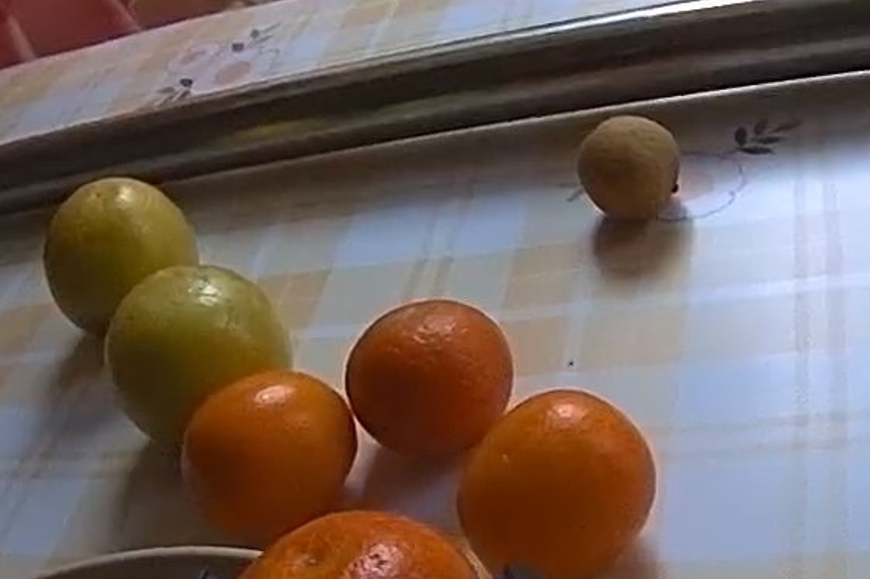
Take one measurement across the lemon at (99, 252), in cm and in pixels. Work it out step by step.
Physical span ≈ 4.4 cm
Edges: (51, 291), (169, 198)
Apparent span = √((169 - 51)² + (291 - 198)²) = 150 px
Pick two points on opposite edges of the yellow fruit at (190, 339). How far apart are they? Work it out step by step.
Physical span ≈ 4.3 cm
Edges: (117, 389), (262, 291)
Apparent span = √((262 - 117)² + (389 - 291)²) = 175 px
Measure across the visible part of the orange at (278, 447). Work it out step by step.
Physical span ≈ 3.9 cm
Edges: (190, 493), (348, 412)
Apparent span = √((348 - 190)² + (493 - 412)²) = 178 px
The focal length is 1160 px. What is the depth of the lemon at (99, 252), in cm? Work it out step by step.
Distance = focal length · physical span / apparent span = 1160 · 4.4 / 150 = 34.0 cm
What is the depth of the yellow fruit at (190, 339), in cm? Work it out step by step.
Distance = focal length · physical span / apparent span = 1160 · 4.3 / 175 = 28.5 cm
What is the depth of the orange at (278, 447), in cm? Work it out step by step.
Distance = focal length · physical span / apparent span = 1160 · 3.9 / 178 = 25.4 cm
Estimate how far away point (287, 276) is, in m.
0.34
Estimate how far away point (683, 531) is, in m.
0.22
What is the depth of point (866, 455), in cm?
21.8
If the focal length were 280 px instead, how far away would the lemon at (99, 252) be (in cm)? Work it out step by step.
Distance = focal length · physical span / apparent span = 280 · 4.4 / 150 = 8.2 cm
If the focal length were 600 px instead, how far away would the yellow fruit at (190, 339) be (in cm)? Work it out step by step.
Distance = focal length · physical span / apparent span = 600 · 4.3 / 175 = 14.7 cm
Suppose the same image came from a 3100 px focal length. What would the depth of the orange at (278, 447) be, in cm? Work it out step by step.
Distance = focal length · physical span / apparent span = 3100 · 3.9 / 178 = 67.9 cm
